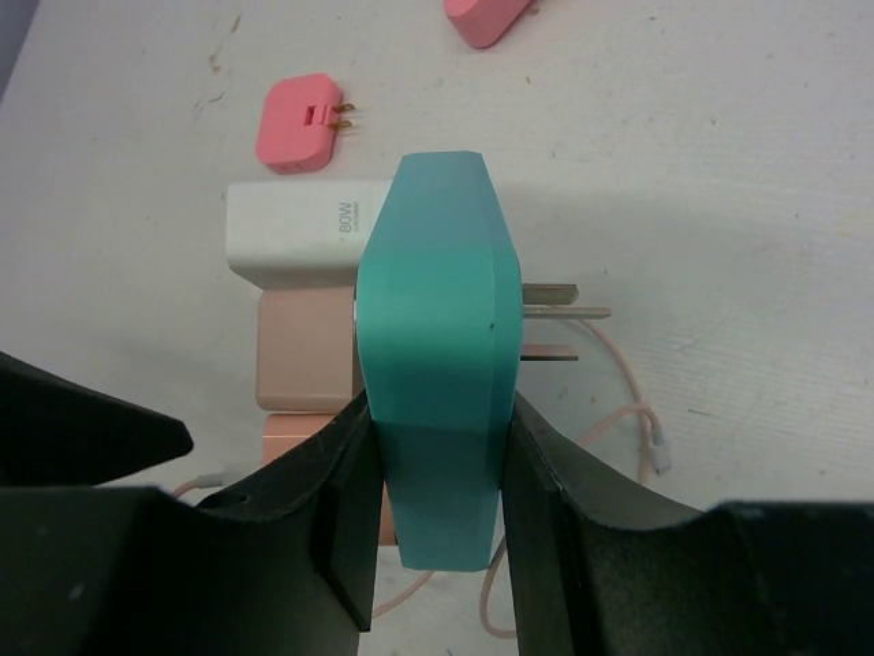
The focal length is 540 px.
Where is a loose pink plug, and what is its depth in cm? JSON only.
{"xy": [301, 120], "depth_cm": 35.8}
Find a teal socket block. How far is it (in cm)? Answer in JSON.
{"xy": [437, 342], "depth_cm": 10.0}
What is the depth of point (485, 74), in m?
0.33
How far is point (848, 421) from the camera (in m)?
0.22
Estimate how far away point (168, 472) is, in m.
0.36
